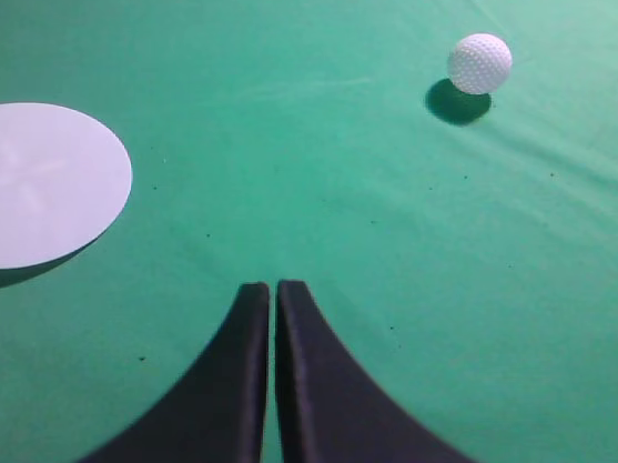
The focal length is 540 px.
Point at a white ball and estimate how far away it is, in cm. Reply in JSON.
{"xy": [482, 59], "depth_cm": 35.0}
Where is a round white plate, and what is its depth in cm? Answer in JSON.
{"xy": [20, 182], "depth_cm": 30.2}
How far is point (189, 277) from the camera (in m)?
0.28
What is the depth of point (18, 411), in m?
0.23
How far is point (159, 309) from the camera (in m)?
0.26
